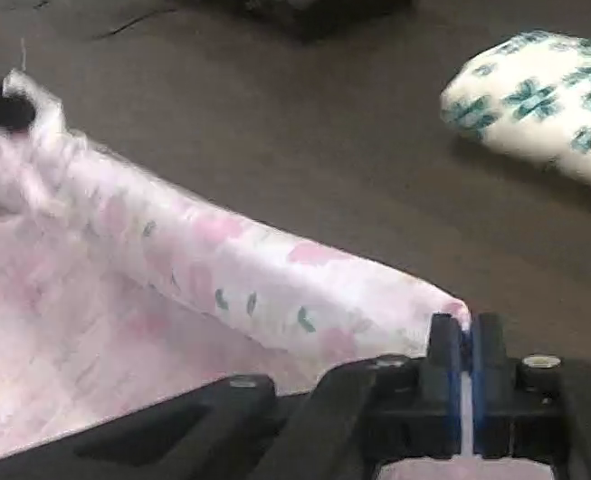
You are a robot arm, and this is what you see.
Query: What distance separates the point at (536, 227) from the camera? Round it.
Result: The point at (536, 227) sits 37cm from the camera.
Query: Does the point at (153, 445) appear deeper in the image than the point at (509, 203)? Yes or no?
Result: no
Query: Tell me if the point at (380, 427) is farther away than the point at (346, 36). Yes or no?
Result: no
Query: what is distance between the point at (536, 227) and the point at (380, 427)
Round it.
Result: The direct distance between the point at (536, 227) and the point at (380, 427) works out to 31cm.
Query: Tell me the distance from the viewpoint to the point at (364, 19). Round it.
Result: The z-distance from the camera to the point at (364, 19) is 61cm.
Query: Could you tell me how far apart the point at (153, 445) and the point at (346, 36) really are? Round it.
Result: Going straight from the point at (153, 445) to the point at (346, 36) covers 56cm.
